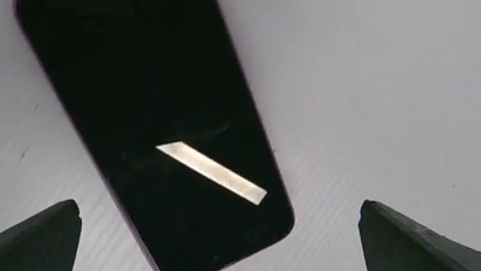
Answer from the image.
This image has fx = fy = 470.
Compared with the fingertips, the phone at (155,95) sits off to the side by 25 millimetres left.
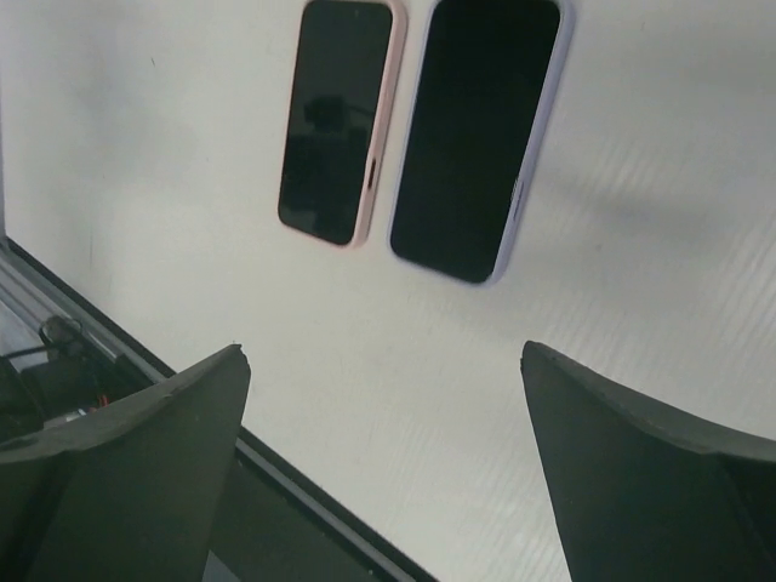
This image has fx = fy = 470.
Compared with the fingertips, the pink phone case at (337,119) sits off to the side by 31 millimetres left.
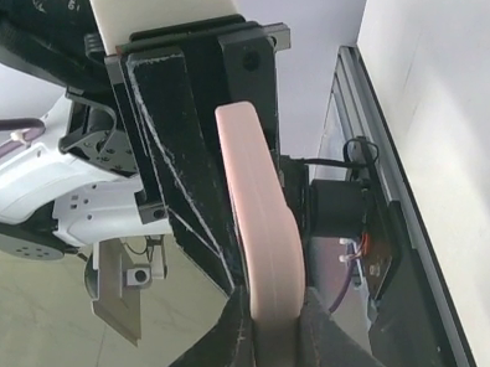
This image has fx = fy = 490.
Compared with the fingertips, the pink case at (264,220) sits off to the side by 3 millimetres left.
